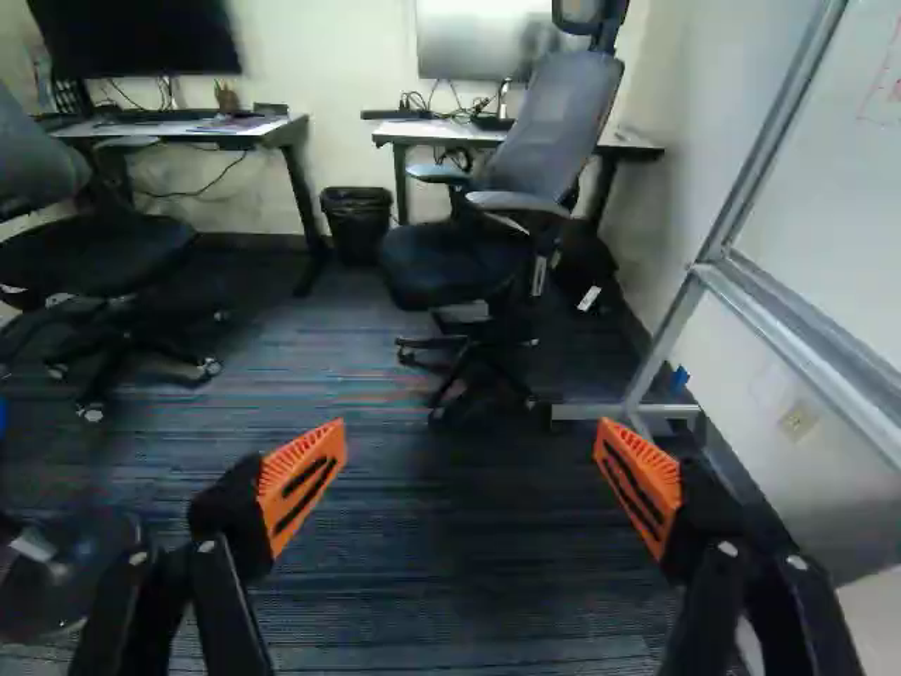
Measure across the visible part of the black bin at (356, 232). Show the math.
Real span ≈ 43.5 cm
Endpoints: (356, 186), (356, 265)
Span in the image = 265 − 186 = 79 px
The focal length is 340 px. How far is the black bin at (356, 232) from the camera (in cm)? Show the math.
Depth = focal length × real span / span in the image = 340 × 43.5 / 79 = 187.2 cm
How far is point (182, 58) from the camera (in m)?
1.454
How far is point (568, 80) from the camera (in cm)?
85.3
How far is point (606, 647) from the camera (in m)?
0.772
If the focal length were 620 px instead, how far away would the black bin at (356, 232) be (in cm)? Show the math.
Depth = focal length × real span / span in the image = 620 × 43.5 / 79 = 341.4 cm
